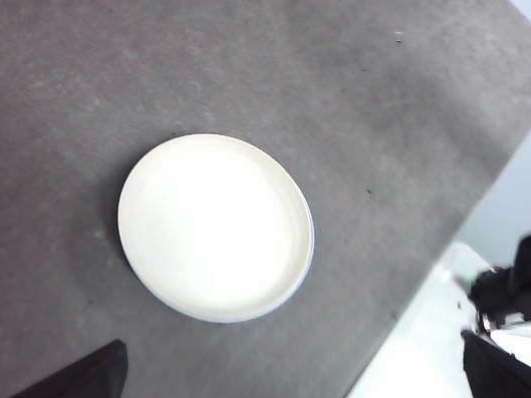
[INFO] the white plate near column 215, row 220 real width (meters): 0.207
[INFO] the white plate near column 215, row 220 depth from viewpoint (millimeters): 494
